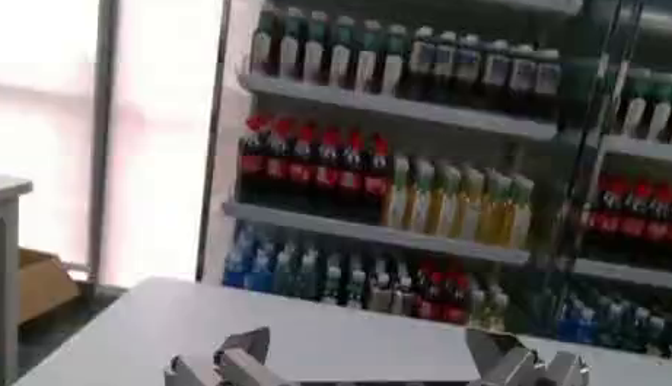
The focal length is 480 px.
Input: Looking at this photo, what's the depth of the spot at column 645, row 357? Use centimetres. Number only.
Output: 61.8
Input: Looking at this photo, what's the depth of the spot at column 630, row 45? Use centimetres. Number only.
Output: 115.8
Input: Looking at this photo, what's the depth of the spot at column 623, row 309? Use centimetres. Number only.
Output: 140.4
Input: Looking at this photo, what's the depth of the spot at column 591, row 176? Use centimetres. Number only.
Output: 118.2
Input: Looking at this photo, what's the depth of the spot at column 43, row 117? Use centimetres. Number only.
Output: 200.9
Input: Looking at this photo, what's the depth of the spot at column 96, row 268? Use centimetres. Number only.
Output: 209.3
